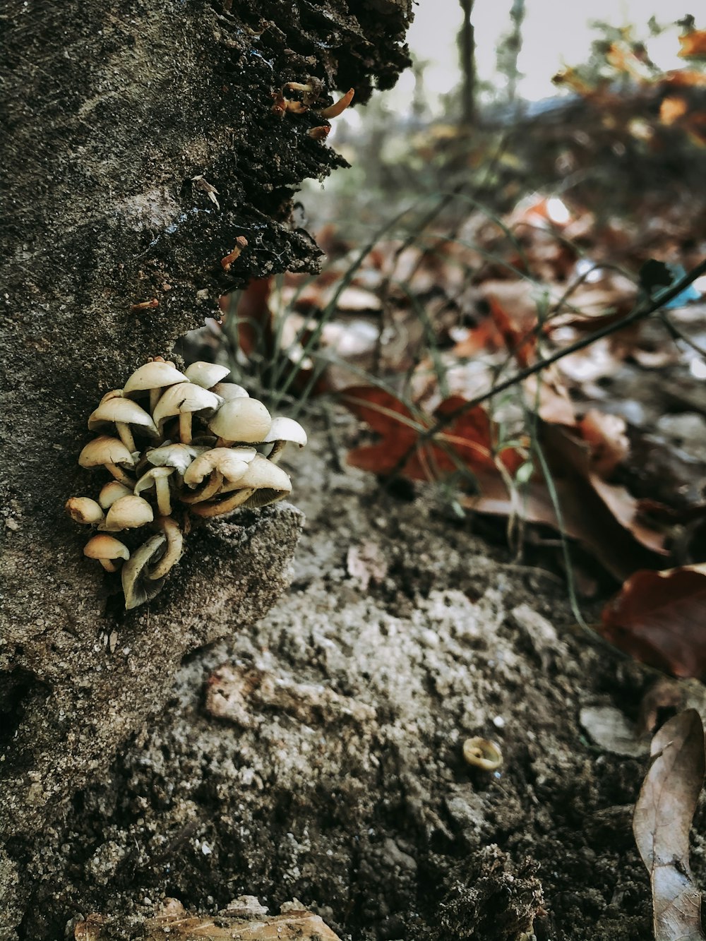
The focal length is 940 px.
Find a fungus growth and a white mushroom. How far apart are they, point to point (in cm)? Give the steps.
Fungus growth: at (175, 466), depth ~ 28.9 cm
White mushroom: at (250, 489), depth ~ 30.4 cm
Offset in the image plane ~ 2.3 cm
Depth offset = 30.4 - 28.9 = 1.5 cm
Distance = sqrt(offset in the image plane**2 + depth offset**2) = sqrt(2.3**2 + 1.5**2) = 2.7 cm
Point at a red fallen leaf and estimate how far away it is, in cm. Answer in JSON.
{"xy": [422, 454], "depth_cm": 45.9}
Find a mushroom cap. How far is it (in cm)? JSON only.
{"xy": [138, 568], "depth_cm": 29.8}
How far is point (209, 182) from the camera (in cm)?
30.4
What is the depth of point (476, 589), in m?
0.428
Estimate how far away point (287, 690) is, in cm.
35.2
